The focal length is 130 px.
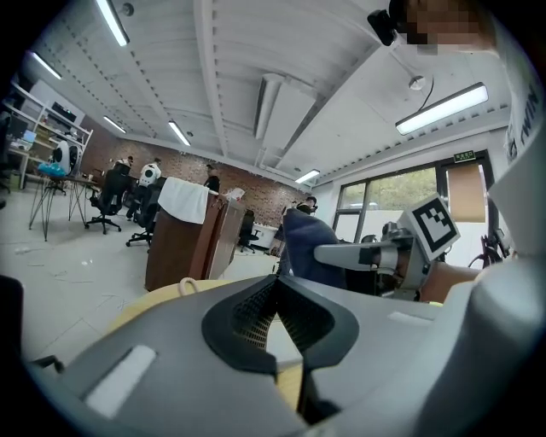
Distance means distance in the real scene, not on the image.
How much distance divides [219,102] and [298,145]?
192.7cm

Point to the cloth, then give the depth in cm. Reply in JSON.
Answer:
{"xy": [303, 248], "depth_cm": 17.9}

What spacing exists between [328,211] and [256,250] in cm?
240.4

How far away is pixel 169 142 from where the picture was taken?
354.1 cm

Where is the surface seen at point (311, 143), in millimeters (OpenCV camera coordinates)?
(849, -1590, 2605)

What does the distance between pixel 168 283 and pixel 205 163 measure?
4.257 metres

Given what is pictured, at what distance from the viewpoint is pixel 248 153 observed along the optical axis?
3761 mm

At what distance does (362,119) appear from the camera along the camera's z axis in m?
1.530

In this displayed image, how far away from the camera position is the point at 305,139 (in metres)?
2.526

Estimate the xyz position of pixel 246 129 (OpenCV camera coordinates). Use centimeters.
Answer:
(-62.5, -199.4, 264.5)

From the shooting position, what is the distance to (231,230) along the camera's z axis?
140.2 cm

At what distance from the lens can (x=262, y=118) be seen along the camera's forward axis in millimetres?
1911

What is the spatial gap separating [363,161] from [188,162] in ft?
16.925

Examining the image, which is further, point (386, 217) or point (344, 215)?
point (344, 215)

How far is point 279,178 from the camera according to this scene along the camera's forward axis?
4.481m

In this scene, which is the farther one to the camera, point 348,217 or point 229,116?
point 348,217

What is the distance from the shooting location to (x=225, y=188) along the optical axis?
4.062 meters

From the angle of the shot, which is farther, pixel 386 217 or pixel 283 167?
pixel 283 167
